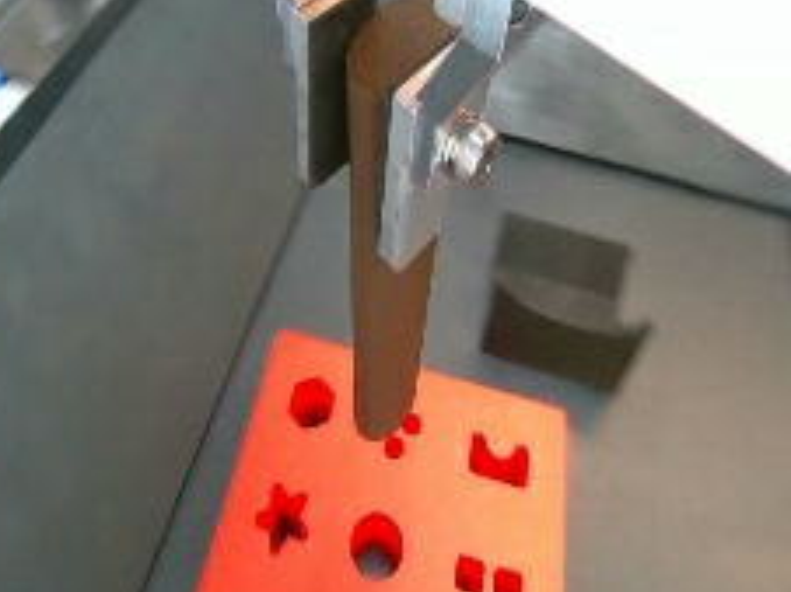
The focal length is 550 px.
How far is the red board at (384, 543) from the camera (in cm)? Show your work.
True size ≈ 23.3 cm
Endpoints: (214, 540), (561, 547)
Size in the image = √((561 − 214)² + (547 − 540)²) = 347 px
Depth = focal length × true size / size in the image = 550 × 23.3 / 347 = 36.9 cm
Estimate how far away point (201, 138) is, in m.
0.504
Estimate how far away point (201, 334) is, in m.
0.471
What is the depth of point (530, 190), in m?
0.593
